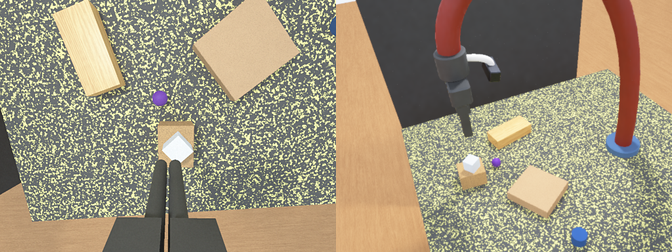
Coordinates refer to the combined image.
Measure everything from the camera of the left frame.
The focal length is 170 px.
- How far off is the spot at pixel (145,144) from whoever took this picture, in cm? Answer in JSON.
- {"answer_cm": 31.0}
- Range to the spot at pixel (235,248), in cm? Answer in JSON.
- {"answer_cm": 113.0}
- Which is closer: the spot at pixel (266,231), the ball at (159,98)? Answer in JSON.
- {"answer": "ball at (159,98)"}
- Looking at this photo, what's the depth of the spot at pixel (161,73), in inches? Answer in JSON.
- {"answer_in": 11.3}
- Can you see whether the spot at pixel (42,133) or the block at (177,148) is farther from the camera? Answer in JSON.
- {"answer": "spot at pixel (42,133)"}
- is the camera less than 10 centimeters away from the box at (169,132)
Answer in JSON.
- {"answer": false}
